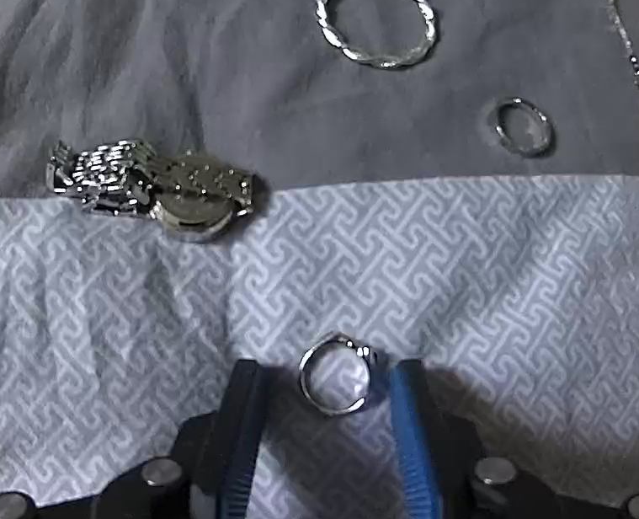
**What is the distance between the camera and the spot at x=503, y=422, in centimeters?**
about 12.3 cm

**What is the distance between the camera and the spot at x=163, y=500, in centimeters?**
about 7.3 cm

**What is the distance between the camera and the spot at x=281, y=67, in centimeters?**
about 13.7 cm

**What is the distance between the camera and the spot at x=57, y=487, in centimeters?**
about 9.9 cm

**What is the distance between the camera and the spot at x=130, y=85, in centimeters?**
about 12.8 cm

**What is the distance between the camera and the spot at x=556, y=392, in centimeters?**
about 12.9 cm

